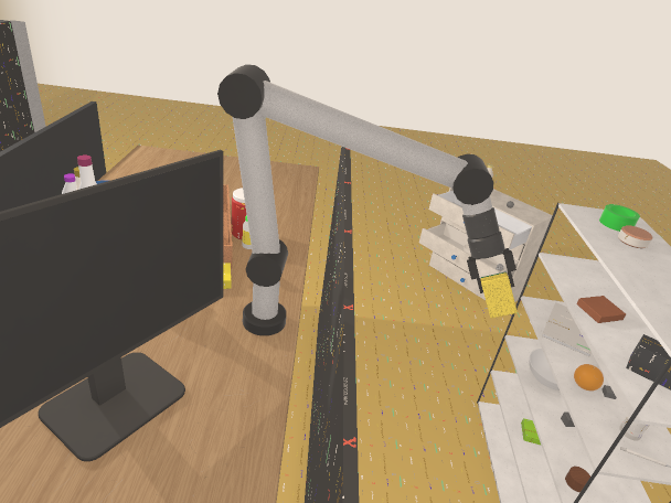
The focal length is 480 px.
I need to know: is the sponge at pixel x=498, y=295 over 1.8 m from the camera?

No.

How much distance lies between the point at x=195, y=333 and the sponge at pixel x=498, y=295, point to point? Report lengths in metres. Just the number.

0.686

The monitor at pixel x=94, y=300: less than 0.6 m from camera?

No.

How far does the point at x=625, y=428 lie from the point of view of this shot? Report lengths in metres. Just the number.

1.127

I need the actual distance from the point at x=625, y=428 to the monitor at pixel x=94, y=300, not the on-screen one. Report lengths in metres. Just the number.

1.178

